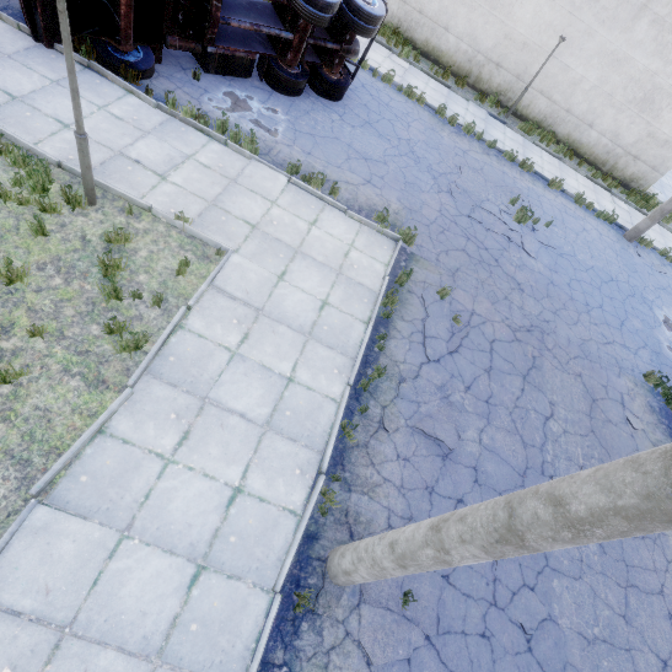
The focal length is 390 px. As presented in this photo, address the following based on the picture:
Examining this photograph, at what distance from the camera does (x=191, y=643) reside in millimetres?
4387

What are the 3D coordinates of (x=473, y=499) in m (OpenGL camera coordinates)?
(2.45, -2.91, -6.75)

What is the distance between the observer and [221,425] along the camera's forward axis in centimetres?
590

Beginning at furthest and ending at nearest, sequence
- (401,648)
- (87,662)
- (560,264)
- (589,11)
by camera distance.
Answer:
(589,11) → (560,264) → (401,648) → (87,662)

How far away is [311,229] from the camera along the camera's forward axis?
30.0 feet

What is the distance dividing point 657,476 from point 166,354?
6094mm

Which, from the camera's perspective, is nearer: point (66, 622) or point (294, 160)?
point (66, 622)

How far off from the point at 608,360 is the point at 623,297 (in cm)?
384

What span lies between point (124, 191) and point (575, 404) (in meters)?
10.7

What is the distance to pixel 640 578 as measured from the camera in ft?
23.3

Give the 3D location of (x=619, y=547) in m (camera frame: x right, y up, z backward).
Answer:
(5.59, -4.16, -7.33)

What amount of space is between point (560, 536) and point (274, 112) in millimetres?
12037

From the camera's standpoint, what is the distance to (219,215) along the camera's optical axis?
8.31 metres

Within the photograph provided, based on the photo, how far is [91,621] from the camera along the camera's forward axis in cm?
422

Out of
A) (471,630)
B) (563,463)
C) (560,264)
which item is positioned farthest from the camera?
(560,264)

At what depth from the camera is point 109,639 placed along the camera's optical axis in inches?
165

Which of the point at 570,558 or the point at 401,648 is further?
the point at 570,558

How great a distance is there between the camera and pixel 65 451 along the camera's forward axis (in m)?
5.03

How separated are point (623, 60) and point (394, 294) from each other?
17352mm

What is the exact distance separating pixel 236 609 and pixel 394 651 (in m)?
2.17

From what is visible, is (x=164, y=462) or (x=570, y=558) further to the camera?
(x=570, y=558)

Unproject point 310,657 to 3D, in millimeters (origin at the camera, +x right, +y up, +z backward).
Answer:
(-313, -3989, -4680)

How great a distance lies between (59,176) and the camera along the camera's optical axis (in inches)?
291
